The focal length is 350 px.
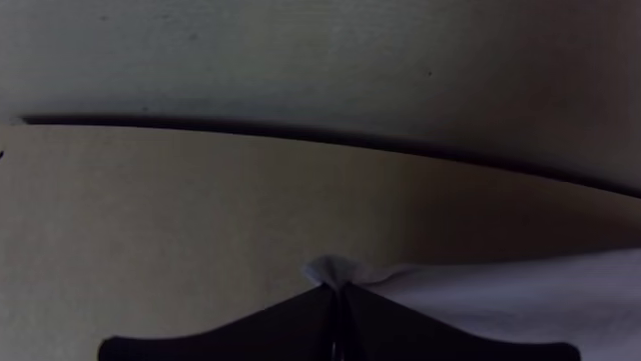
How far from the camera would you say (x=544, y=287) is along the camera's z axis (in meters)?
0.152

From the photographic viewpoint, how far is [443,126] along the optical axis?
0.206 meters

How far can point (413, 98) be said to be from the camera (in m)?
0.187

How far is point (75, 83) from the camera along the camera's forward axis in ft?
0.623

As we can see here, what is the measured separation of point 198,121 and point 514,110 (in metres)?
0.206

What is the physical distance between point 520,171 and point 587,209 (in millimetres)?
64

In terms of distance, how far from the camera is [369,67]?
0.170 m

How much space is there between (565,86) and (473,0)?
0.081m

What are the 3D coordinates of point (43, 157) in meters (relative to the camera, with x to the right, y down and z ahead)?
(-0.204, -0.020, 0.193)

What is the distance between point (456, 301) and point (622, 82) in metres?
0.158

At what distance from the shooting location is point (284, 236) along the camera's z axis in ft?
0.600

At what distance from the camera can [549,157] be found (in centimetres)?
21.4

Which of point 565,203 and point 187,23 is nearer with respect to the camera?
point 187,23

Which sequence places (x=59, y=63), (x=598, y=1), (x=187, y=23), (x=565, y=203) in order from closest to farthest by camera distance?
1. (x=598, y=1)
2. (x=187, y=23)
3. (x=59, y=63)
4. (x=565, y=203)

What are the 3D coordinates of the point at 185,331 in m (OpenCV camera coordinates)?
(-0.072, 0.078, 0.158)

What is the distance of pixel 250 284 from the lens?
6.75 inches

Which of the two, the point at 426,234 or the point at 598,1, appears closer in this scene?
the point at 598,1

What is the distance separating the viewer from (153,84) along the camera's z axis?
194 millimetres

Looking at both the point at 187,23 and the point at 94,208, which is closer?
the point at 187,23

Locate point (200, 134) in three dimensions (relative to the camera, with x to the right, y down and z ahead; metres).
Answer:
(-0.074, -0.029, 0.204)

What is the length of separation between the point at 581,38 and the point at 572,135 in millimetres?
89

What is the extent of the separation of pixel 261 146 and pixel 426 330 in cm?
16.2

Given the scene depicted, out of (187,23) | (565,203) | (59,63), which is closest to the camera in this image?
(187,23)
